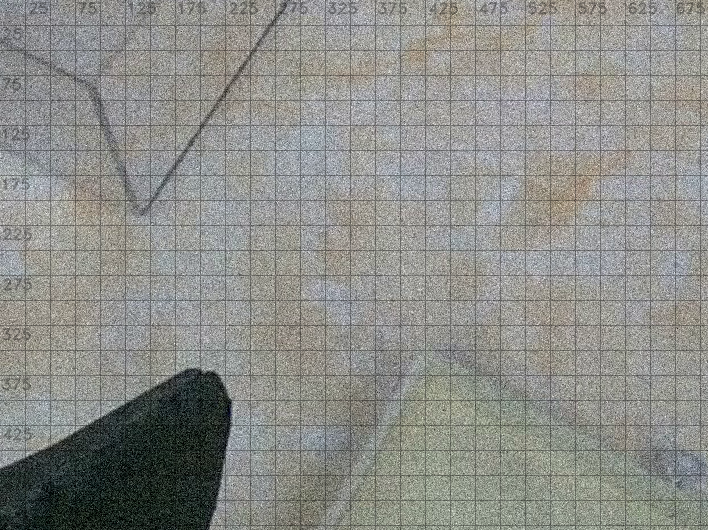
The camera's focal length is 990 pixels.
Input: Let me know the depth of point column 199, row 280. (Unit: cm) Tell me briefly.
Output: Roughly 41.1 centimetres from the viewpoint.
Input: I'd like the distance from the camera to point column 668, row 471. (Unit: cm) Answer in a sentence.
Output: Its depth is about 38.8 centimetres.
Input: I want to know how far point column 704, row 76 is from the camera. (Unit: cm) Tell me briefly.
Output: Close to 45.9 centimetres.
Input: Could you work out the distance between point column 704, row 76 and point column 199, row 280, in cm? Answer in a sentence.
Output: I get 25.6 centimetres.
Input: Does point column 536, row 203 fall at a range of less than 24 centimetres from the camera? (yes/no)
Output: no
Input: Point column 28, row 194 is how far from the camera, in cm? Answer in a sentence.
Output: Point column 28, row 194 sits about 41.9 centimetres away.
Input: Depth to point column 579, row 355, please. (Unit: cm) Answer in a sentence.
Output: I'd say 40.8 centimetres.
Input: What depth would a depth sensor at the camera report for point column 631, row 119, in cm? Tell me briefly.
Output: Approximately 44.8 centimetres.
